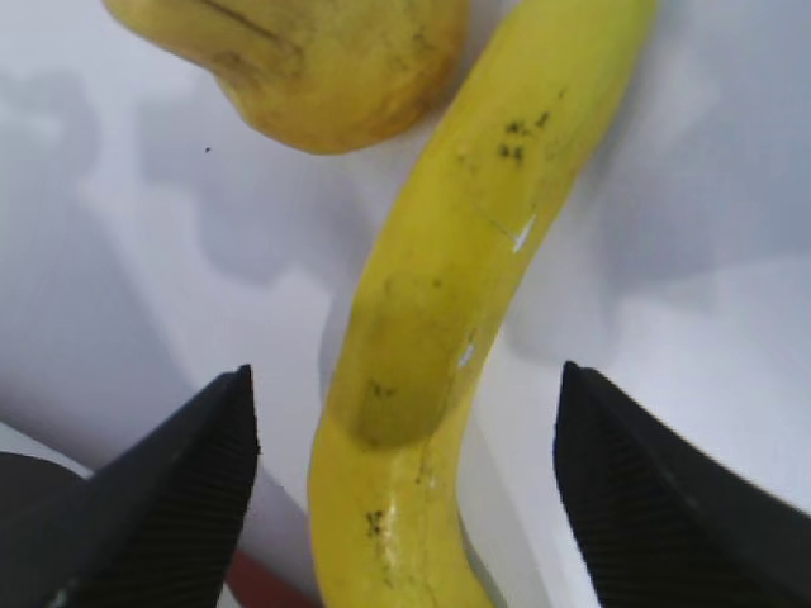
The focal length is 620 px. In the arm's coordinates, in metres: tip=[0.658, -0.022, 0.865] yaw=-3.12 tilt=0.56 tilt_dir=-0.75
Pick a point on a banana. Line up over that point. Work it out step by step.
Banana: pixel (469, 290)
Spot straight below the gripper: (433, 392)
Offset right in the image ≈ 0.007 m
Offset up in the image ≈ 0.023 m
Image right, in the arm's axes = (cos(yaw), sin(yaw)) = (cos(-3.12), sin(-3.12)) = (-1.000, -0.022)
Image up, in the arm's axes = (-sin(yaw), cos(yaw)) = (0.022, -1.000)
Move = offset right × image right + offset up × image up = 0.007 × (-1.000, -0.022) + 0.023 × (0.022, -1.000) = (-0.006, -0.023) m
New position = tip + move = (0.658, -0.022) + (-0.006, -0.023) = (0.652, -0.045) m
Distance to move = √((-0.006)² + (-0.023)²) = 0.024 m
Lined up before moving (within 0.02 m)? 0.024 ≥ 0.02, so no
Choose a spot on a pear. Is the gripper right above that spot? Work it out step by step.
Pear: pixel (306, 62)
Spot straight below the gripper: (433, 392)
Offset right in the image ≈ -0.023 m
Offset up in the image ≈ 0.071 m
Image right, in the arm's axes = (cos(yaw), sin(yaw)) = (cos(-3.12), sin(-3.12)) = (-1.000, -0.022)
Image up, in the arm's axes = (-sin(yaw), cos(yaw)) = (0.022, -1.000)
Move = offset right × image right + offset up × image up = -0.023 × (-1.000, -0.022) + 0.071 × (0.022, -1.000) = (0.025, -0.070) m
New position = tip + move = (0.658, -0.022) + (0.025, -0.070) = (0.683, -0.092) m
Distance to move = √(0.025² + (-0.070)²) = 0.074 m
Lined up (within 0.02 m)? 0.074 ≥ 0.02, so no
